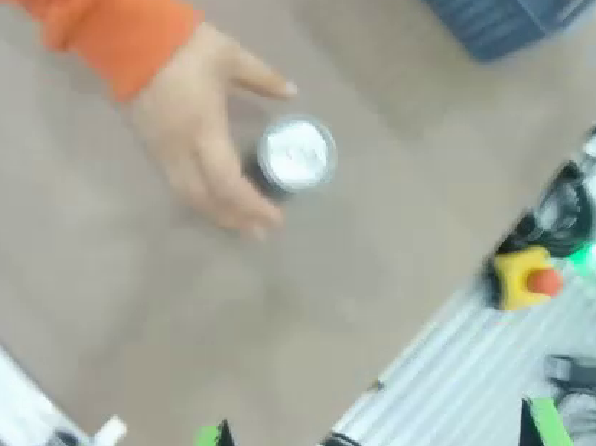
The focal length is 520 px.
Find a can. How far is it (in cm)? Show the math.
Position in the image: (295, 152)
Edge pixels: (279, 120), (302, 190)
Apparent size = √((302 - 279)² + (190 - 120)²) = 74 px
Physical size ≈ 5.4 cm
Depth = focal length · physical size / apparent size = 520 · 5.4 / 74 = 37.9 cm
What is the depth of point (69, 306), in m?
0.42
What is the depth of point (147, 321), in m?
0.45
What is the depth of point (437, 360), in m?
0.72
